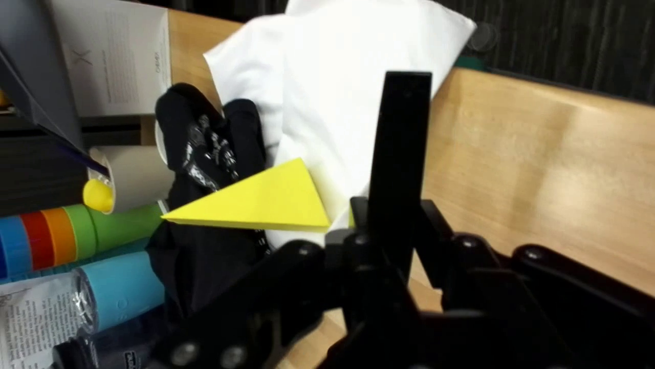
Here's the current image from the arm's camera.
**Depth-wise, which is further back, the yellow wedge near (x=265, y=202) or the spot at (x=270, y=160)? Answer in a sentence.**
As for the yellow wedge near (x=265, y=202) and the spot at (x=270, y=160), the farther away is the spot at (x=270, y=160).

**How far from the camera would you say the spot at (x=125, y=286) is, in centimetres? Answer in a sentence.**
The spot at (x=125, y=286) lies at roughly 50.0 cm from the camera.

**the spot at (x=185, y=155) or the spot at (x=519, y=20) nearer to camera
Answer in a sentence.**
Between the spot at (x=185, y=155) and the spot at (x=519, y=20), the one more in the foreground is the spot at (x=185, y=155).

